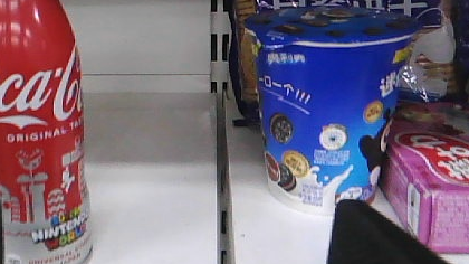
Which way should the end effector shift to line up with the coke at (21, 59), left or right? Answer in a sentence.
Relative to the end effector, the coke at (21, 59) falls on the left.
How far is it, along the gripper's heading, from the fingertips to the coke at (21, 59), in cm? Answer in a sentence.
In the gripper's forward direction, the gap from the tips to the coke at (21, 59) measures 13.0 cm.
